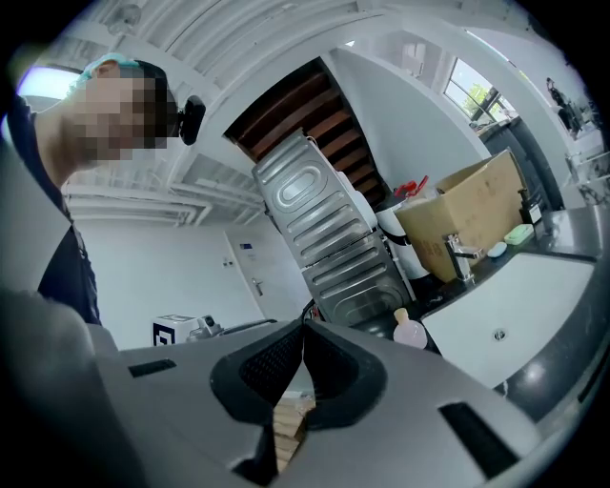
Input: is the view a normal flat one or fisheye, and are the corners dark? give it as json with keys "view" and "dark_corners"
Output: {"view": "fisheye", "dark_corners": true}
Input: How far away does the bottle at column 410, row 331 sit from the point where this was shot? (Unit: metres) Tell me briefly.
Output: Roughly 0.26 meters.
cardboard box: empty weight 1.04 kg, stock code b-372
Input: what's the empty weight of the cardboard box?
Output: 1.04 kg
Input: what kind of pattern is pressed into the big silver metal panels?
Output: raised ridges and rounded oval shapes
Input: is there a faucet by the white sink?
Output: yes, there's a metal faucet at the edge of the sink.
